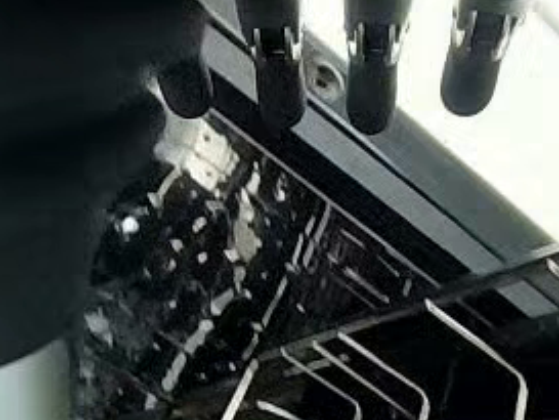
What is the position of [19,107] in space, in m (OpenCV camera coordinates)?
(-0.021, -0.008, 0.054)

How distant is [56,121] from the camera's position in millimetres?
58

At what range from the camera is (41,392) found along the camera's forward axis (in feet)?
0.305

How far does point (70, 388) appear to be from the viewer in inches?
4.27

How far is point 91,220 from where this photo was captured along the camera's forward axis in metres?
0.068

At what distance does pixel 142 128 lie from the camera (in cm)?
6.7

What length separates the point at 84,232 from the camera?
69mm

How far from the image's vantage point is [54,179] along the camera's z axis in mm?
62

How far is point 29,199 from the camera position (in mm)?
61

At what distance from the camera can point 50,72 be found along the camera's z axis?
5.4 cm
